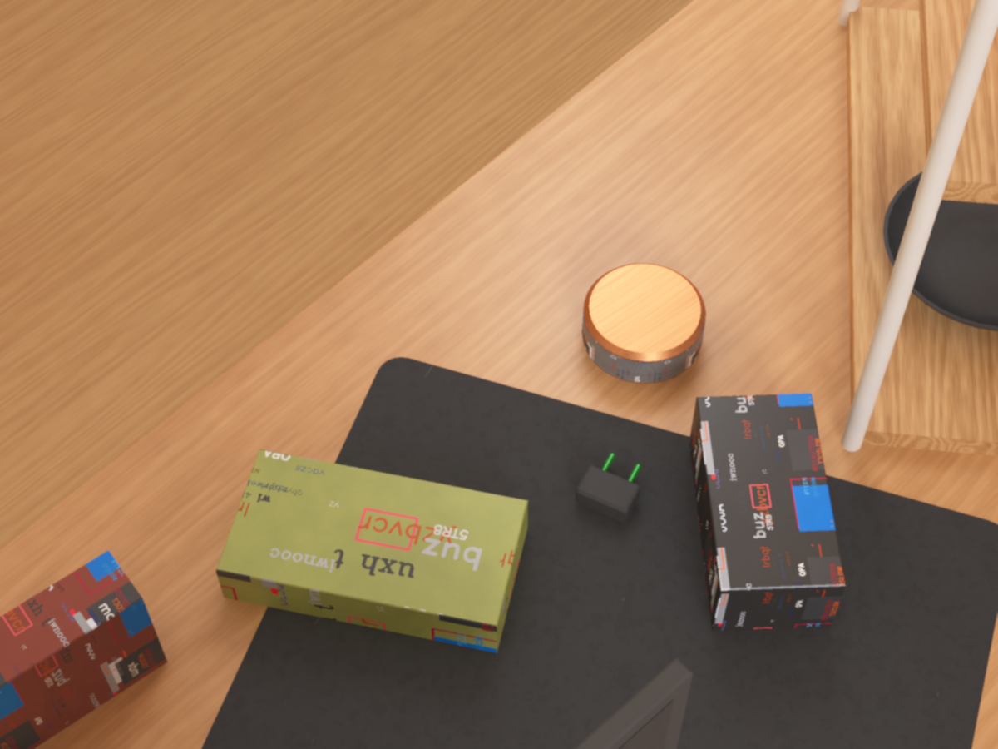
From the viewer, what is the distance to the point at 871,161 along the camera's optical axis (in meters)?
1.255

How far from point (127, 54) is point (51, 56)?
12.1 cm

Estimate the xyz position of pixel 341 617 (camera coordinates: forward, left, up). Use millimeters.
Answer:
(1052, 99, -153)

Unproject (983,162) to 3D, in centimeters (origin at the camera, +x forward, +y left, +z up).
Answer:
(91.8, -26.6, 11.6)

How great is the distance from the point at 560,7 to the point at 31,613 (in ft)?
6.393

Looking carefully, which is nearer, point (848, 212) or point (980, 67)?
point (980, 67)

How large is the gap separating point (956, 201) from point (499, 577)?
456mm

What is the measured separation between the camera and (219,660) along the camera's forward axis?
3.420 feet

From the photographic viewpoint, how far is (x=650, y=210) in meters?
1.250

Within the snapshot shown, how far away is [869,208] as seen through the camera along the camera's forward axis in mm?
1229

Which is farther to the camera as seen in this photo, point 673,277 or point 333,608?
point 673,277

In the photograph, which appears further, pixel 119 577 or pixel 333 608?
pixel 333 608

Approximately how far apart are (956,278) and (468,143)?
1.449 metres

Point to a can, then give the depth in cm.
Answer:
(643, 323), 114.7 cm

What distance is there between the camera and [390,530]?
1051 millimetres

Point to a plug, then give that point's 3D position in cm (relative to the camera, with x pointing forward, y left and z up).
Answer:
[609, 491], at (109.1, -7.2, -7.6)

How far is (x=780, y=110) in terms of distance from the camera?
1.308 m

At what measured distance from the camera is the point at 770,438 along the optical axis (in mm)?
1067

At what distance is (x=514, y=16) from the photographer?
2.717 meters
